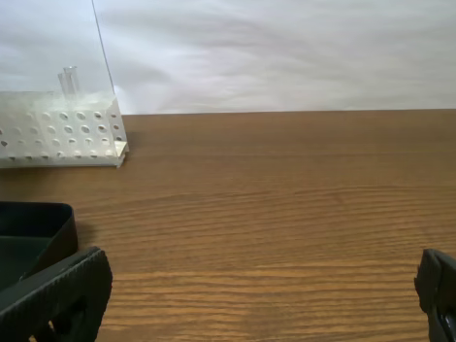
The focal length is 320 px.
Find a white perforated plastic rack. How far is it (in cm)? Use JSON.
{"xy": [36, 129], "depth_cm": 42.5}
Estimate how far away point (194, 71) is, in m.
0.58
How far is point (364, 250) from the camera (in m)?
0.33
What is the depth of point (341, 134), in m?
0.55
